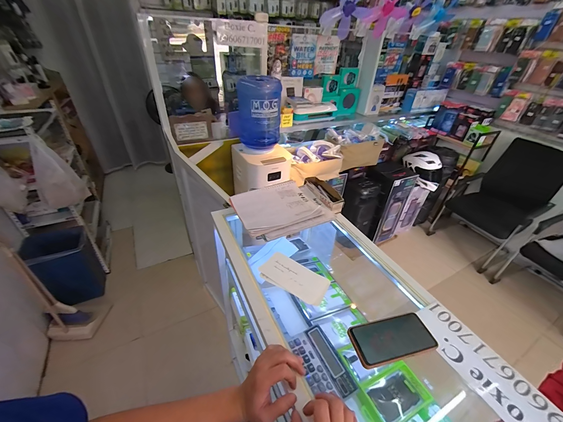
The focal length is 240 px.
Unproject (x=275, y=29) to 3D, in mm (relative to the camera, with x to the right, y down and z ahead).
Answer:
(-40, -1236, 1647)

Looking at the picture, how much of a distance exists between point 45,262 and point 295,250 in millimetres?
1531

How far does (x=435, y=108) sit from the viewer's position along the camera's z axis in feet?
7.801

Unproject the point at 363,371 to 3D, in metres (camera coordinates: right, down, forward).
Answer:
(0.222, 0.435, 0.655)

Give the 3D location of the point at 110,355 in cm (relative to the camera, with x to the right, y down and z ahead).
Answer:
(-106.6, 90.2, 150.4)

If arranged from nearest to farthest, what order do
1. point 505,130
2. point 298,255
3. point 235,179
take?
point 298,255
point 235,179
point 505,130

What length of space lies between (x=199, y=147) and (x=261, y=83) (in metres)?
0.552

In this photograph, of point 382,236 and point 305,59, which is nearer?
point 305,59

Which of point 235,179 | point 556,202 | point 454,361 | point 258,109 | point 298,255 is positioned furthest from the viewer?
point 556,202

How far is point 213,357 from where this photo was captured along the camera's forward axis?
1.664 meters

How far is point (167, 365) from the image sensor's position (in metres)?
1.572

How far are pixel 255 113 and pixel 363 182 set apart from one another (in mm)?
1078

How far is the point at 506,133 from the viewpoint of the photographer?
2094 millimetres

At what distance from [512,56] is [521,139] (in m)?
0.667

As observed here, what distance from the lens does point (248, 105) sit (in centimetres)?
136.7

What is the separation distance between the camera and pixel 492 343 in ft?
5.010

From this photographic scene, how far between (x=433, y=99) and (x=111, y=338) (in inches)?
129.02

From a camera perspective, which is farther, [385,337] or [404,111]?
[404,111]

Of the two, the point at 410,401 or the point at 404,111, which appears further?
the point at 404,111

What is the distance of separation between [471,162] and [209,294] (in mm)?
2593

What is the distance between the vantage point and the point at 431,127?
2.401 meters

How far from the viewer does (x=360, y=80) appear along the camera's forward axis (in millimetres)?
2127

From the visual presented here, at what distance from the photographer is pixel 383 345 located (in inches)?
18.47
